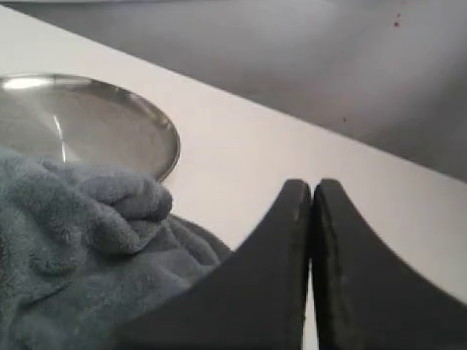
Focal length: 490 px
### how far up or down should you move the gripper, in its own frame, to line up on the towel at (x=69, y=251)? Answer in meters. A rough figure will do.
0.15 meters down

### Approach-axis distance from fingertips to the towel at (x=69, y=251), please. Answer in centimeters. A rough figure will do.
20 centimeters

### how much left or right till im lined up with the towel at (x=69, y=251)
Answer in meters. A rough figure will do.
0.17 meters left

